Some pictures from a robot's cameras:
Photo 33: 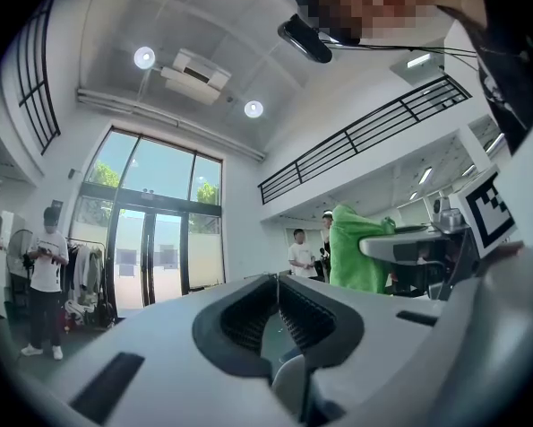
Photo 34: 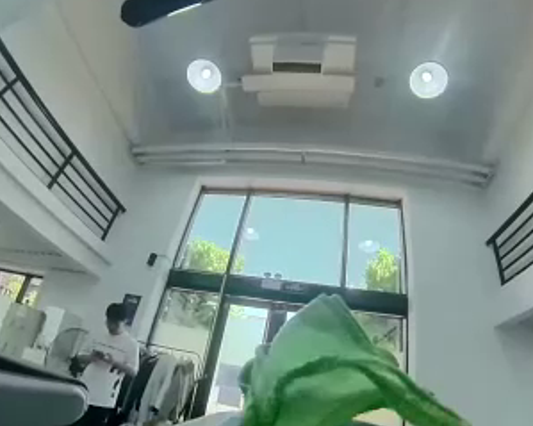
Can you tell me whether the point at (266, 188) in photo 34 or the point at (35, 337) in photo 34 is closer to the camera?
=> The point at (35, 337) in photo 34.
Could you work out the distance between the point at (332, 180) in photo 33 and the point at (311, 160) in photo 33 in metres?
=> Approx. 0.99 m.
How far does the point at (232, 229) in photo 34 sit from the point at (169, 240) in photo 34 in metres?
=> Approx. 0.97 m.
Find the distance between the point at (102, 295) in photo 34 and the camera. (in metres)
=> Approx. 3.47 m.
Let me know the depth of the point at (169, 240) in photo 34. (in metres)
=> Approx. 3.95 m.
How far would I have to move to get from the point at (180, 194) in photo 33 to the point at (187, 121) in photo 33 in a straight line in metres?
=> Approx. 2.06 m.
